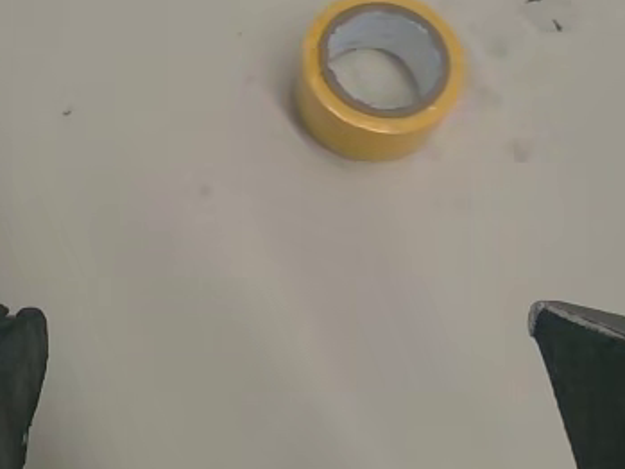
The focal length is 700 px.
deeper object, point <452, 192> vs point <17, 426> ... point <452, 192>
point <402, 97> compared to point <590, 443>, nearer ... point <590, 443>
estimated depth of point <219, 258> ... 18.3 centimeters
depth of point <412, 122> ... 19.0 centimeters
camera range to point <443, 29> ... 20.1 centimeters
real distance point <452, 192> to point <219, 258> ... 6.7 centimeters
distance from point <402, 97> to point <412, 122> ... 1.9 centimeters
